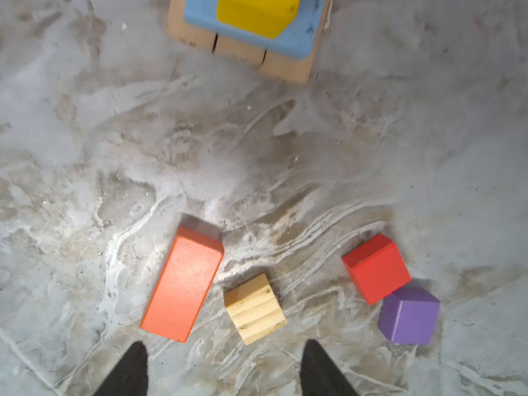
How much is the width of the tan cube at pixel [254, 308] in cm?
3.1cm.
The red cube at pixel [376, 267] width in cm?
3.3cm.
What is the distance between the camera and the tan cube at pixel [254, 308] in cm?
18.0cm.
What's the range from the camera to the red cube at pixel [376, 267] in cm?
18.0cm.
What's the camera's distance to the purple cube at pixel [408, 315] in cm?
19.1cm.
